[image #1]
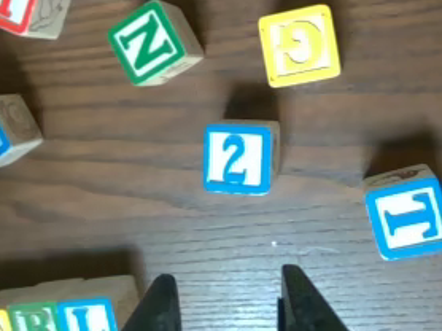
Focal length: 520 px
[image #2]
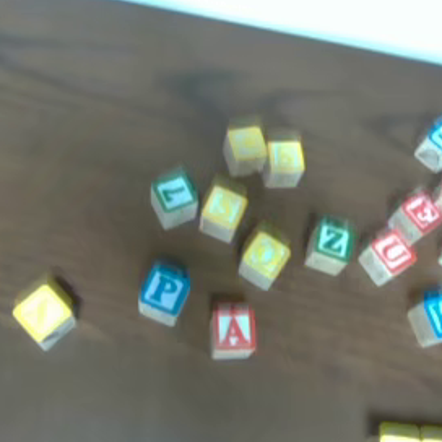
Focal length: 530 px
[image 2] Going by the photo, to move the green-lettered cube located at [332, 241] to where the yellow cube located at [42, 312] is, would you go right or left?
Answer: left
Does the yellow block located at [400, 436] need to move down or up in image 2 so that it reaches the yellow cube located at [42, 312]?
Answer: up
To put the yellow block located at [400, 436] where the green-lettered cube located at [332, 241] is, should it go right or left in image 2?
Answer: left
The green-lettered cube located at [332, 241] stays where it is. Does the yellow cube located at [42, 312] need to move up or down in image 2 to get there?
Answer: up
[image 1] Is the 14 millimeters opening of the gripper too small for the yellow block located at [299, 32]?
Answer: Yes.
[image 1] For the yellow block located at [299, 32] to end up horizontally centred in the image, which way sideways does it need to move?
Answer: left
